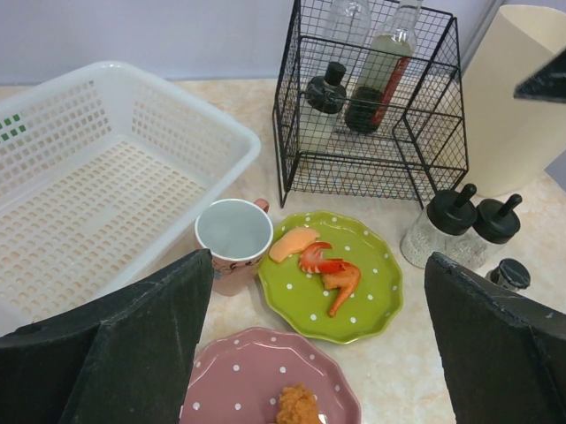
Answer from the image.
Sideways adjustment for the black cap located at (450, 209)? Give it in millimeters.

right 175

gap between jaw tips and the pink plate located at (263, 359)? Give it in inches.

12.1

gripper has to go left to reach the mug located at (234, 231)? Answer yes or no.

yes

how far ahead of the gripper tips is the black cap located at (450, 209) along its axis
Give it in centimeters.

23.9

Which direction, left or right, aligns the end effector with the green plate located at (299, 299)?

left

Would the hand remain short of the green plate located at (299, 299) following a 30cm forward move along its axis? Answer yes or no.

no

